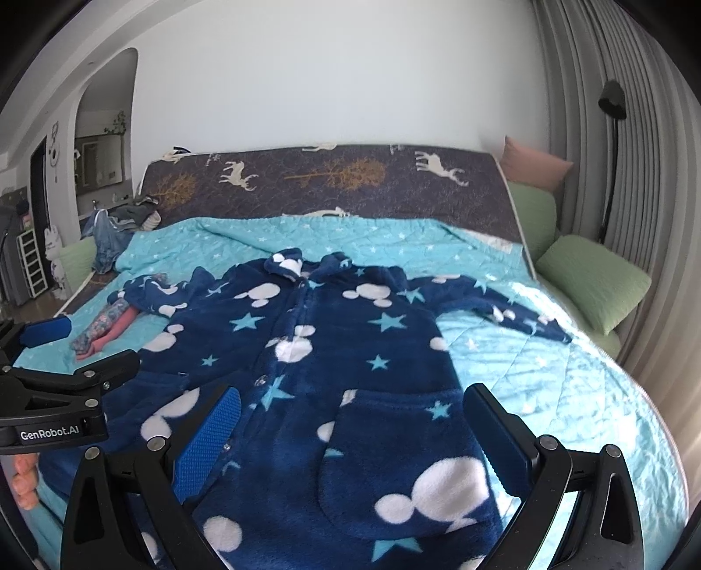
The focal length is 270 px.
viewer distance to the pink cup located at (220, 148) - Can't see any pink cup.
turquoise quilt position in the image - (548, 351)
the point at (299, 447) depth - 0.201 m.
